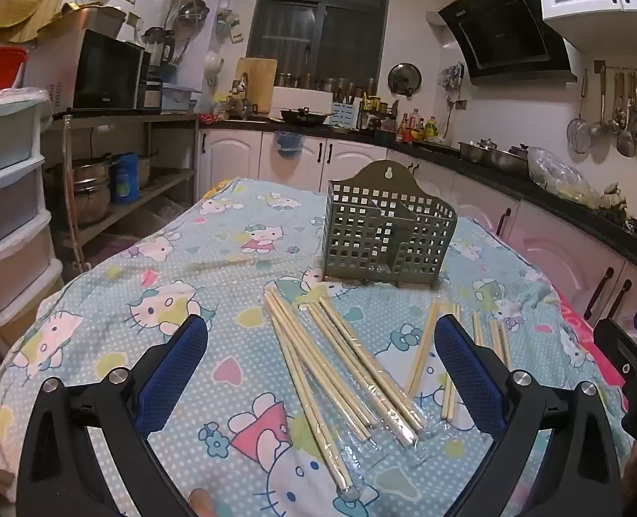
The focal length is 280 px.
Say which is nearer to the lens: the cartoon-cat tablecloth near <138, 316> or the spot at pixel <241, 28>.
the cartoon-cat tablecloth near <138, 316>
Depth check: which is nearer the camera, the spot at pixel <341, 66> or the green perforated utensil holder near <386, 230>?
the green perforated utensil holder near <386, 230>
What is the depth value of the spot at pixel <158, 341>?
8.9 inches
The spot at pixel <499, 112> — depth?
50.1 inches
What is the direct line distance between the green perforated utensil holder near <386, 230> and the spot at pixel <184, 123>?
65.8 inches
